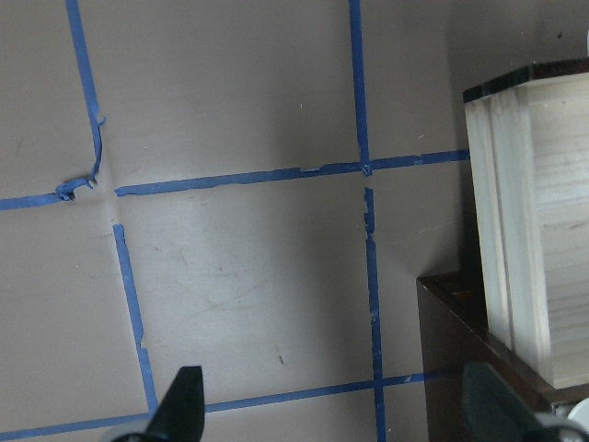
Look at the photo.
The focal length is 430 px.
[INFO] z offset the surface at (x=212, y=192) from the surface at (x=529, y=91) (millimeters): 148
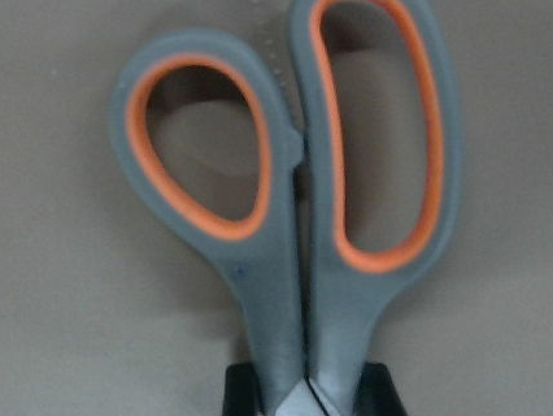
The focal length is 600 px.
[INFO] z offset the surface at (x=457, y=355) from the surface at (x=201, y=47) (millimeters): 29
